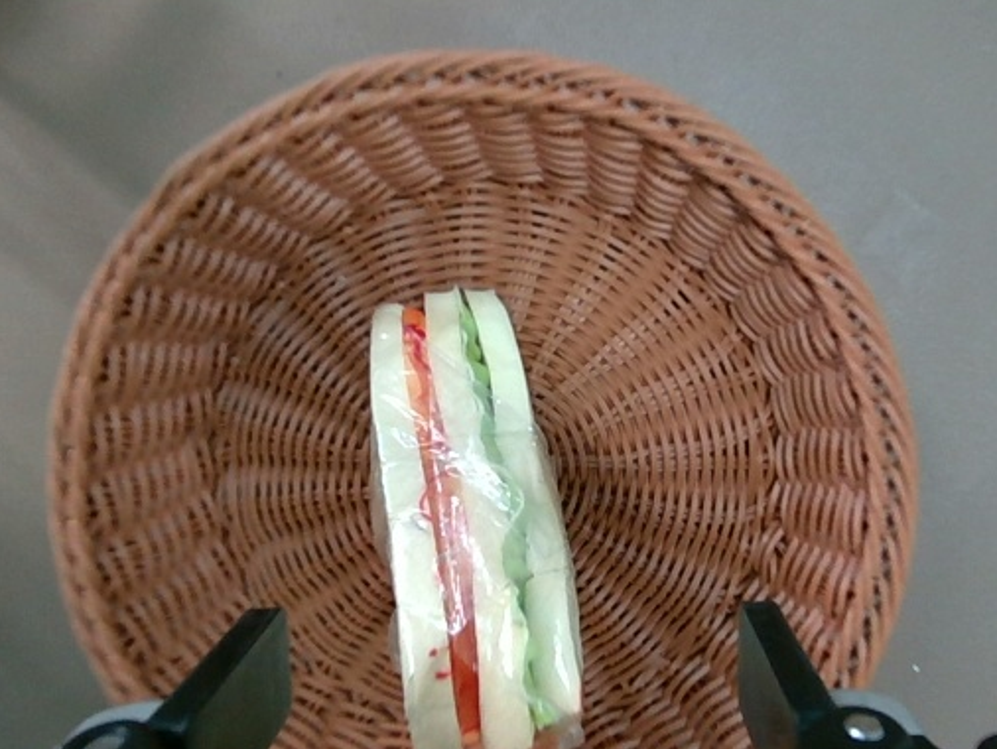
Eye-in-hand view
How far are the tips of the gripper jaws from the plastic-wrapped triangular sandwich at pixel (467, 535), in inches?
2.1
